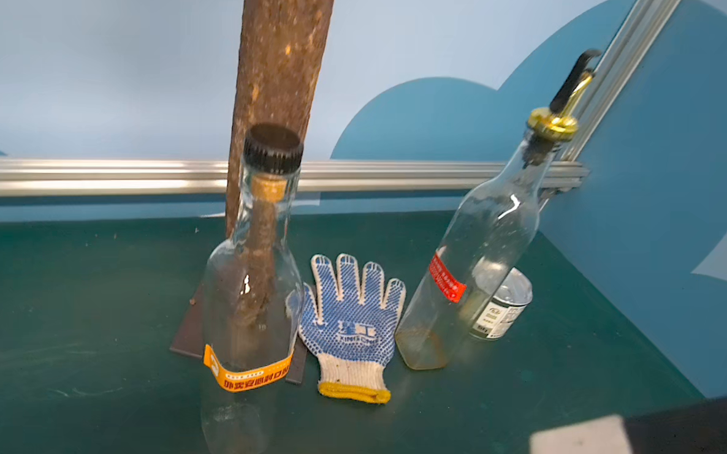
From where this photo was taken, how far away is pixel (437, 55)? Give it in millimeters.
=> 610 millimeters
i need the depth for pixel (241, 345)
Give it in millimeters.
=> 235 millimeters
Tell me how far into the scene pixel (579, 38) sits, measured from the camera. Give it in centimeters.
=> 68.9 centimeters
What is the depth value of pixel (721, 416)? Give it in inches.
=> 3.7 inches
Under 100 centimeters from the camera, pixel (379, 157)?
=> yes
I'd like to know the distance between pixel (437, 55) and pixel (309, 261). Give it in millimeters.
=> 306 millimeters
